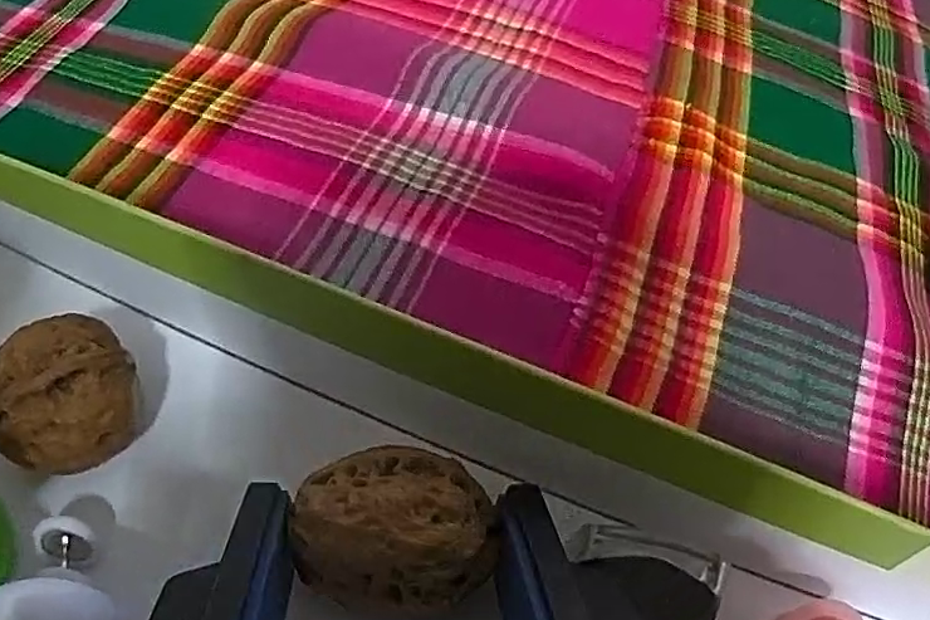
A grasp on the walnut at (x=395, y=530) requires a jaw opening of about 2.9 cm.
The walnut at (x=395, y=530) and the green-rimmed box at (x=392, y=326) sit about 3.1 cm from each other.
